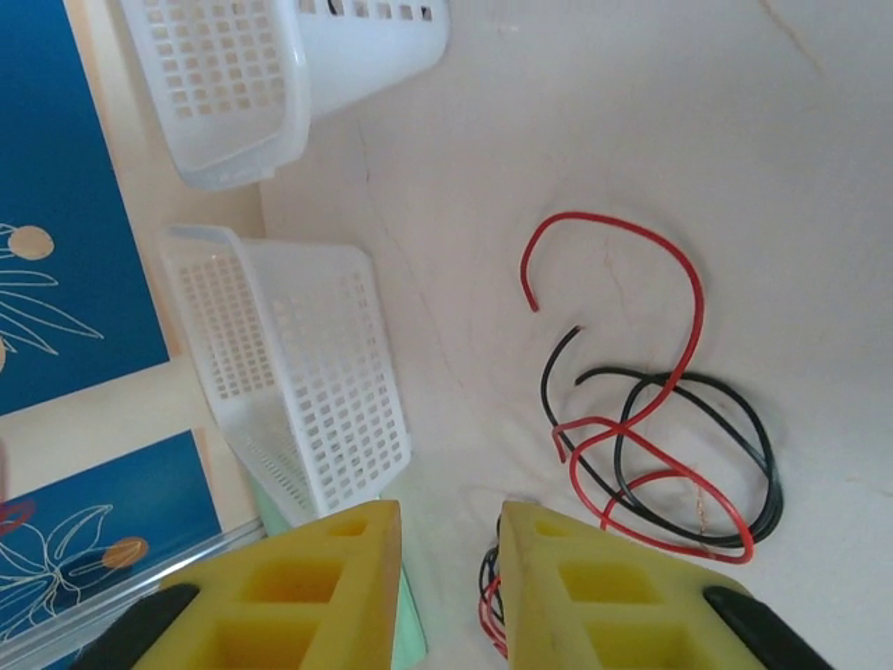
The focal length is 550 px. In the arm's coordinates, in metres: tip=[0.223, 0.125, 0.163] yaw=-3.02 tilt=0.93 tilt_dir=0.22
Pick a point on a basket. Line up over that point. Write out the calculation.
Basket: at (243, 73)
Spot straight below the gripper: (842, 291)
Error right in the picture ~ -0.398 m
Error up in the picture ~ 0.034 m
Picture right, in the arm's axes = (cos(yaw), sin(yaw)) = (cos(-3.02), sin(-3.02)) = (-0.993, -0.121)
Picture up, in the arm's axes = (-sin(yaw), cos(yaw)) = (0.121, -0.993)
Move = error right * picture right + error up * picture up = -0.398 * (-0.993, -0.121) + 0.034 * (0.121, -0.993) = (0.399, 0.014) m
Goal = tip + move = (0.223, 0.125) + (0.399, 0.014) = (0.622, 0.139) m
Distance to move = sqrt(0.399**2 + 0.014**2) = 0.399 m
Lined up before moving (within 0.02 m)? 0.399 >= 0.02, so no
